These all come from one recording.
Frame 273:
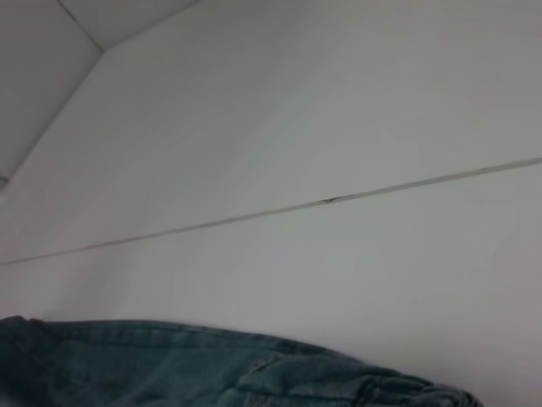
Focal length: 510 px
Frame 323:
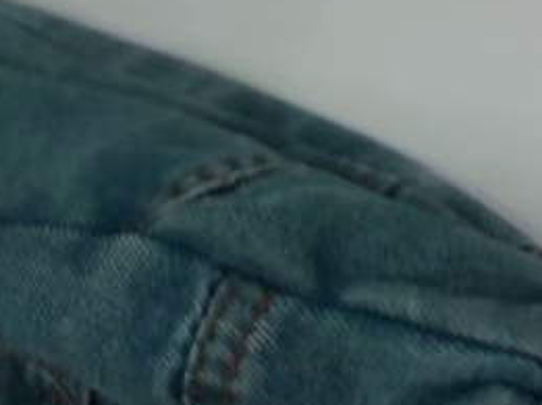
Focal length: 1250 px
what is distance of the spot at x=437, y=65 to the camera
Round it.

28 cm.

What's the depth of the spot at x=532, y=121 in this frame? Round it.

27 cm.

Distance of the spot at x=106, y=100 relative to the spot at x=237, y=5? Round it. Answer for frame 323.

4 cm.

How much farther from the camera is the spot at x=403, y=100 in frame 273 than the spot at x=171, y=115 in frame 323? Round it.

17 cm.

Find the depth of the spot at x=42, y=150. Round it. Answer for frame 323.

28 cm.

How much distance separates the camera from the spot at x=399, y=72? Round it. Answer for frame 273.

48 cm.

